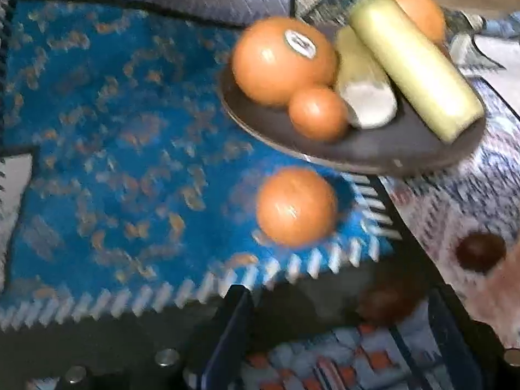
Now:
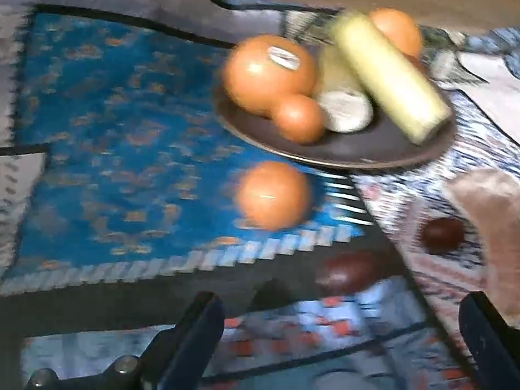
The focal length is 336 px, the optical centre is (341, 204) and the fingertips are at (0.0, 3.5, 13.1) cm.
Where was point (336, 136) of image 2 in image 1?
[359, 132]
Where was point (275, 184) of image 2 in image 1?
[295, 190]
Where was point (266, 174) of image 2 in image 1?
[284, 178]
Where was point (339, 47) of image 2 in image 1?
[358, 31]
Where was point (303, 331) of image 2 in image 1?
[339, 364]
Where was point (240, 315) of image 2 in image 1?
[269, 348]
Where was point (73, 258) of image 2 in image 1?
[71, 283]
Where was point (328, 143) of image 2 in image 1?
[351, 141]
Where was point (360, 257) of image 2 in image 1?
[394, 277]
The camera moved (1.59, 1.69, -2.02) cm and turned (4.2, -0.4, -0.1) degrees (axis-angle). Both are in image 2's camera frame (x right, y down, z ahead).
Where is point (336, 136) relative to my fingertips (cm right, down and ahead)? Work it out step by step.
Match in image 1: (359, 132)
Lens distortion: small
Corrected for the turn = (359, 132) rotated by (-4.2, 0.4, 0.1) degrees = (361, 157)
Shift in x = 361 - 336 = 25 px
Pixels from centre = 361 - 341 = 20 px
Depth = (focal length · move right - pixels from centre · move ahead) / shift = (336 · 1.59 - 20 · (-2.02)) / 25 = (534.24 - (-40.4)) / 25 = 574.64 / 25 = 23.0 cm
Right of the camera ≈ -0.4 cm
Down from the camera ≈ -4.8 cm
From the fingertips = (right, down, depth) - fingertips = (-0.4, -4.8, 23.0) - (0.0, 3.5, 13.1) = (-0.4, -8.3, 9.9) cm
Would closing now pinch that exact spot? no
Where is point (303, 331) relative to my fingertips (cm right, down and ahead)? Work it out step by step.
Match in image 1: (339, 364)
Lens distortion: too large to triangulate
Depth ≈ 13.2 cm
Right of the camera ≈ -1.6 cm
Down from the camera ≈ 5.3 cm
From the fingertips = (right, down, depth) - fingertips = (-1.6, 5.3, 13.2) - (0.0, 3.5, 13.1) = (-1.6, 1.8, 0.1) cm
Would closing now pinch that exact spot? maybe
